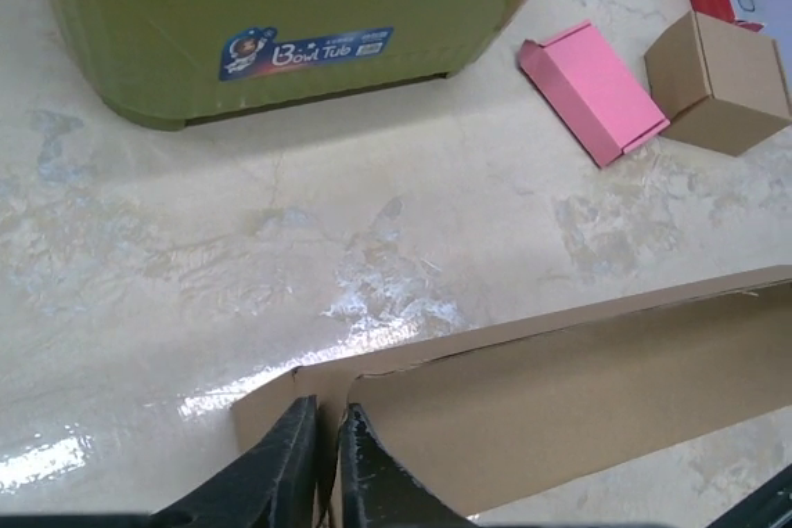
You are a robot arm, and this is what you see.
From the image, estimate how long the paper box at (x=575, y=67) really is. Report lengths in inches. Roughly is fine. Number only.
5
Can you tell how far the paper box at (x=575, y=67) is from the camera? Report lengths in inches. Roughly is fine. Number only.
20
